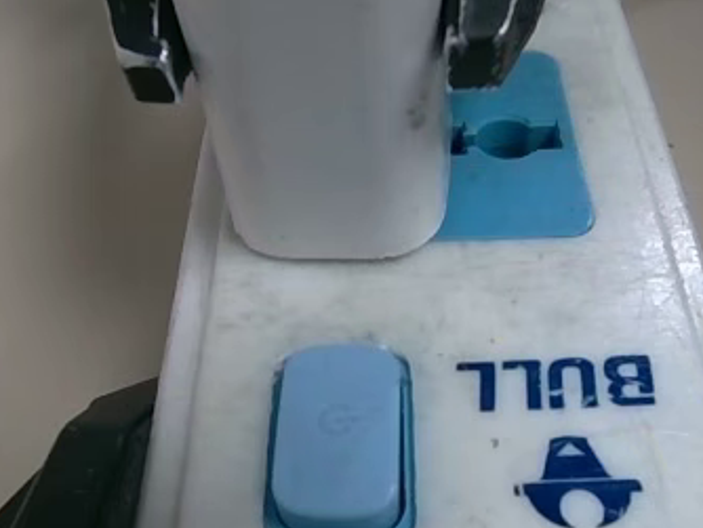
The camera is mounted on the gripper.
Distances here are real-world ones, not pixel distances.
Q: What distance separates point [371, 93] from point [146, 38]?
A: Looks like 2.0 cm.
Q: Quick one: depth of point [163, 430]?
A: Estimated at 7.6 cm.
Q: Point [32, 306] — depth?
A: That's 13.0 cm.
